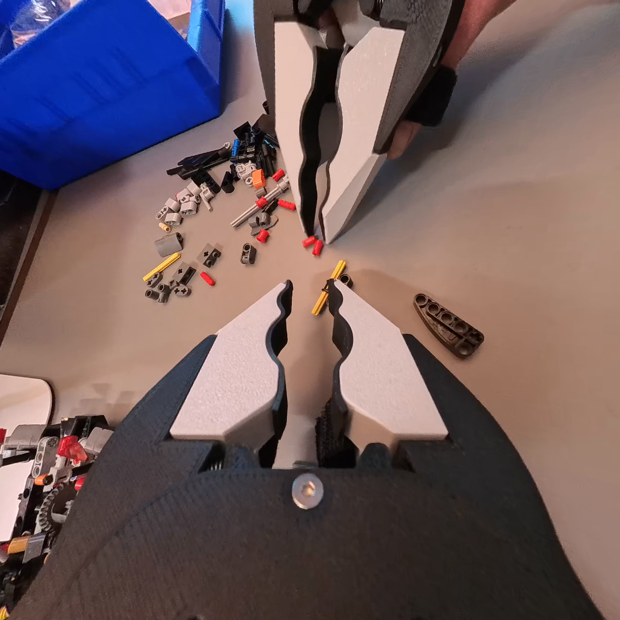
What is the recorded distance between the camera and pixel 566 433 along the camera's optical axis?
0.377 feet

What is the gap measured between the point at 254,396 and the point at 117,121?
32.6 centimetres

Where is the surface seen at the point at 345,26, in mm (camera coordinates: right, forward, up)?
(17, 124, 135)

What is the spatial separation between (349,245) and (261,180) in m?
0.10

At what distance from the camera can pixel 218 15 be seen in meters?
0.25

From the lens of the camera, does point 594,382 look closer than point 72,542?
No

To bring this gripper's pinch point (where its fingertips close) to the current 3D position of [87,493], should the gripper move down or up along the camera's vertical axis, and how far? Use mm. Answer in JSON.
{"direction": "down", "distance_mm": 52}

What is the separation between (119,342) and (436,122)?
10.75 inches

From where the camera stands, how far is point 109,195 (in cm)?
28.9

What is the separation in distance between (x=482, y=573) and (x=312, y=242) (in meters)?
0.17

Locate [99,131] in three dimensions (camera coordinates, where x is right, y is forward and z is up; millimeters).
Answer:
(-212, 262, 180)

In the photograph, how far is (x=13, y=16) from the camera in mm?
316

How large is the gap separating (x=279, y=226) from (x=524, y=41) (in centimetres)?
20.2

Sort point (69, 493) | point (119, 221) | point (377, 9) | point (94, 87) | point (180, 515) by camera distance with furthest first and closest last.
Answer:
point (119, 221) > point (94, 87) > point (69, 493) > point (377, 9) > point (180, 515)

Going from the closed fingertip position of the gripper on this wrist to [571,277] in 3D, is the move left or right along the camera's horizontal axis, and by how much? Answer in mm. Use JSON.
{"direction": "right", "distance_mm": 130}

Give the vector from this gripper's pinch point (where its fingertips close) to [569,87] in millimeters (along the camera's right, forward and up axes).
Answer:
(154, 3, 116)

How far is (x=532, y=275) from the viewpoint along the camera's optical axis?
0.445 feet

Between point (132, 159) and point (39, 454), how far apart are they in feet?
0.96

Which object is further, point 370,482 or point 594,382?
point 594,382

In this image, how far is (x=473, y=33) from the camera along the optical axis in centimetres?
11.1

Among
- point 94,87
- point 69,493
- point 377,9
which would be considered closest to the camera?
point 377,9

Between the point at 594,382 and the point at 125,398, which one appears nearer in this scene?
the point at 594,382

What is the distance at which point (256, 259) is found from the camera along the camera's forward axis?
0.20 metres

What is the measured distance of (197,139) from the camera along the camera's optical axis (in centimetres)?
26.3

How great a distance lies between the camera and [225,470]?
0.05m

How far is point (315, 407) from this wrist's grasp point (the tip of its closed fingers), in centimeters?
7.3

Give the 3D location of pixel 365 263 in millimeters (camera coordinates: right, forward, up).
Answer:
(36, 168, 30)
